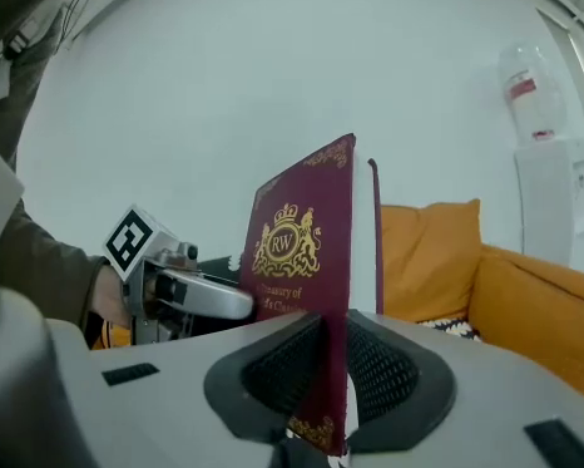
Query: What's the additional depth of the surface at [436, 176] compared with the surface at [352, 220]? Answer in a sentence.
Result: The difference in camera distance, the surface at [436, 176] minus the surface at [352, 220], is 46.3 centimetres.
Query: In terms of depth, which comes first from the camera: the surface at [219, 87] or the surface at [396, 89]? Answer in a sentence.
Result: Comparing the surface at [219, 87] with the surface at [396, 89], the nearer to the camera is the surface at [396, 89].
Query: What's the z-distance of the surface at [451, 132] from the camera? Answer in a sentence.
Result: The camera sees the surface at [451, 132] at a depth of 53.1 centimetres.
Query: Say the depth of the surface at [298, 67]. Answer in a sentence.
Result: The picture puts the surface at [298, 67] at a depth of 59.3 centimetres.
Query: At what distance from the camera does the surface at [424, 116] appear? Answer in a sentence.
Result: The camera is separated from the surface at [424, 116] by 54.5 centimetres.
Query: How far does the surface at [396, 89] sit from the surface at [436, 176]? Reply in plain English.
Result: Straight-line distance, the surface at [436, 176] to the surface at [396, 89]: 39.0 centimetres.
